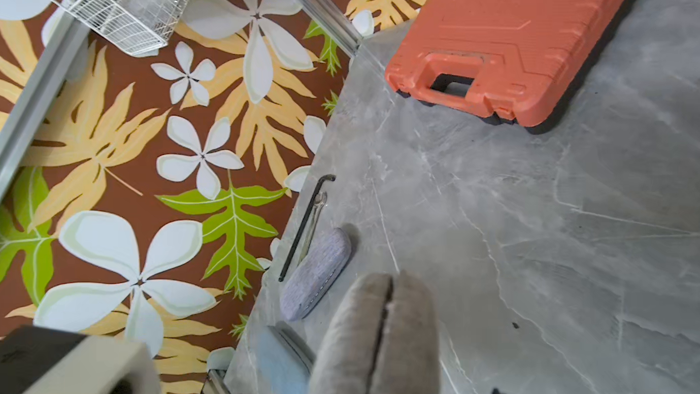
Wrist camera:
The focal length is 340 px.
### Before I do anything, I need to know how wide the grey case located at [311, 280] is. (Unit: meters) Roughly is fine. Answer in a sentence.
The real-world width of the grey case located at [311, 280] is close to 0.06 meters.

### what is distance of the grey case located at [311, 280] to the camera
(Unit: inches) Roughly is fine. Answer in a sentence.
From the lens, the grey case located at [311, 280] is about 20 inches away.

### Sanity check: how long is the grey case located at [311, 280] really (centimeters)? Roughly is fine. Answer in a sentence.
A ruler laid along the grey case located at [311, 280] would read about 16 centimeters.

